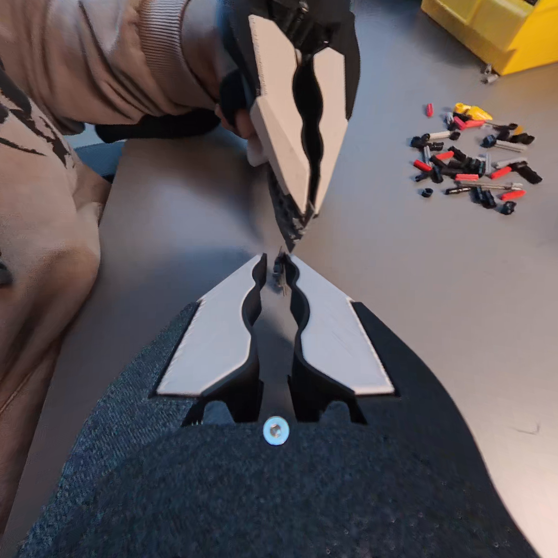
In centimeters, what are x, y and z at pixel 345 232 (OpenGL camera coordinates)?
(5.5, 3.8, -19.2)

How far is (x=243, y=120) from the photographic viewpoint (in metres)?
0.151

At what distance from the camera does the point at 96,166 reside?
312 mm

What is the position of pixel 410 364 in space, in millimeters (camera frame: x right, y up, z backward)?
(40, -26, -71)

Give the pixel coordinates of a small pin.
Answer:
(279,271)

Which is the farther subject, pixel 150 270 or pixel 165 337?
pixel 150 270

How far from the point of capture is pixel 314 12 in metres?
0.134

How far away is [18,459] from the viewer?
0.510 feet

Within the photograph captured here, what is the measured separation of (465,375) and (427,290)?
0.056 metres

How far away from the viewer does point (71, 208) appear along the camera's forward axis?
19.6 cm

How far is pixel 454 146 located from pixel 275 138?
19.3 centimetres

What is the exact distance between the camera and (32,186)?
174mm

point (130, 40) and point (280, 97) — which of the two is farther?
point (130, 40)

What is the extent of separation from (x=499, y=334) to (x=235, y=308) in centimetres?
16.6

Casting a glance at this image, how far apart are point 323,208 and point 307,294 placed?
0.129 m

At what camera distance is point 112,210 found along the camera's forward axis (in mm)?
238

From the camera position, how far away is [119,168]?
26.4 centimetres

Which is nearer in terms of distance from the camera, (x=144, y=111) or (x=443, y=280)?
(x=443, y=280)
